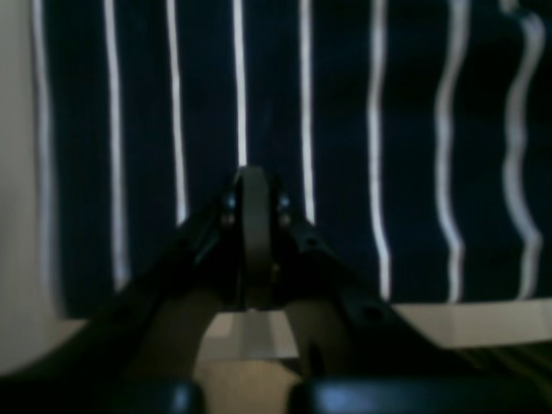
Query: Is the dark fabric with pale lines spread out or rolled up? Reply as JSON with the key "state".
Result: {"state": "spread out"}
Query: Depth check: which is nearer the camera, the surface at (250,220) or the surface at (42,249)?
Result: the surface at (250,220)
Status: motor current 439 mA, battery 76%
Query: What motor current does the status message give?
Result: 439 mA
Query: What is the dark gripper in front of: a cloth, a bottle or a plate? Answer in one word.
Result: Cloth
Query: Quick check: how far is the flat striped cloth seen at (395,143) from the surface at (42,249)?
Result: 163 millimetres
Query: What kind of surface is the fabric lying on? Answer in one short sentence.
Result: It is lying on a plain, pale, flat surface.
